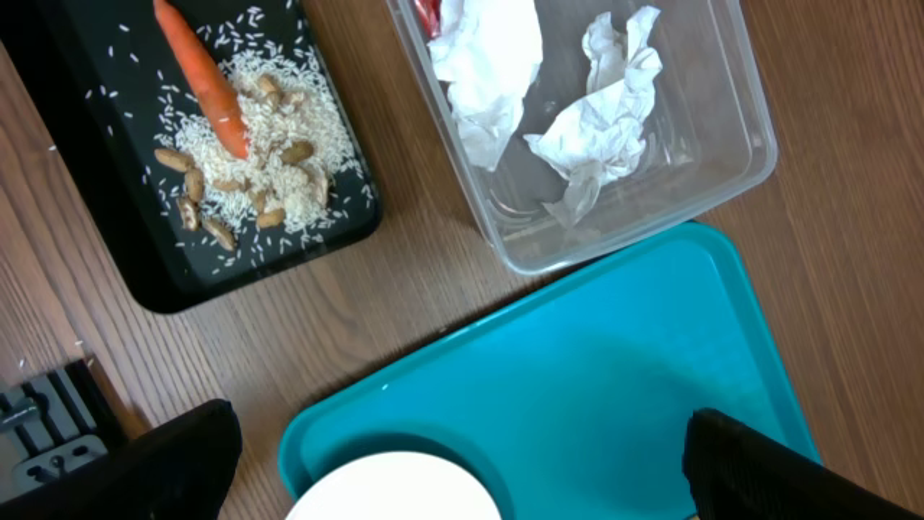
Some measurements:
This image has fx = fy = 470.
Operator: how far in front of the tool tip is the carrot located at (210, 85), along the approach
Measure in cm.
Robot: 27.0 centimetres.
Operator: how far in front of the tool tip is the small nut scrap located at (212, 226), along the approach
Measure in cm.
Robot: 25.5 centimetres.
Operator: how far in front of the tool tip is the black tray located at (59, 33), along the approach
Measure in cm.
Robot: 29.4 centimetres.
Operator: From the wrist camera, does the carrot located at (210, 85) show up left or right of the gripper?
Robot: Left.
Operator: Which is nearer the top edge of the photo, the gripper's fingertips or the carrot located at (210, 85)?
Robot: The carrot located at (210, 85).
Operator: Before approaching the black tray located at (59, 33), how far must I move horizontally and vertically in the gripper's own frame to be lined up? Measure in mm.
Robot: Left: 286 millimetres, then up: 72 millimetres.
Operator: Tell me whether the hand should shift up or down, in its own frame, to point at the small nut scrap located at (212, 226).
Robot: Down.
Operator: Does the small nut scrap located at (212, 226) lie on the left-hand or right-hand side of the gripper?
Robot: Left.
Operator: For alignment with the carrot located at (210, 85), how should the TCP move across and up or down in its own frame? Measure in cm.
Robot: Left: 17.6 centimetres, then up: 4.0 centimetres.
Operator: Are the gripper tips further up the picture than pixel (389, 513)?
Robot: Yes.
